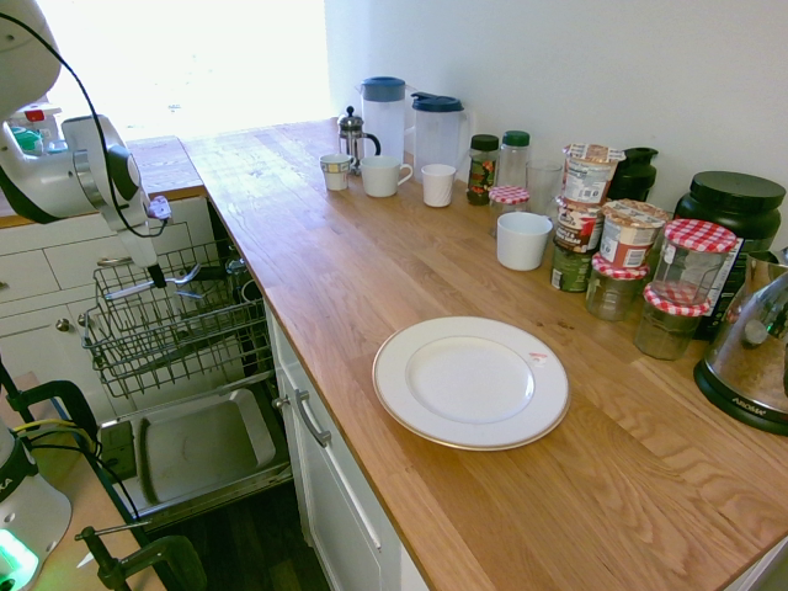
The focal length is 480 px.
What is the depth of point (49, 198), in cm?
73.1
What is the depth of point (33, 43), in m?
0.551
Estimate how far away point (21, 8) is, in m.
0.529
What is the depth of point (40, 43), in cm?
55.8
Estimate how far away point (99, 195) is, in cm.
75.3
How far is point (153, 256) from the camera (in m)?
0.877
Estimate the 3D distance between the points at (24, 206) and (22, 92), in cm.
21.2
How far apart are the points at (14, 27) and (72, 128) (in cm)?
26.0
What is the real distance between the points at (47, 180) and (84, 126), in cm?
11.3
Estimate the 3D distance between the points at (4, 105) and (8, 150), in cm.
10.0
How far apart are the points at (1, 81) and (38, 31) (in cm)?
7.4
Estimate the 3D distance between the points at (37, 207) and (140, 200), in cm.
16.4
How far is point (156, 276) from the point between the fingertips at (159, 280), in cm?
2.1
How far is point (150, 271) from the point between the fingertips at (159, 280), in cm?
3.8
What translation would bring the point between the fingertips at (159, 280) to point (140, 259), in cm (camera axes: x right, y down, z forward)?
3.6, -3.4, -14.1
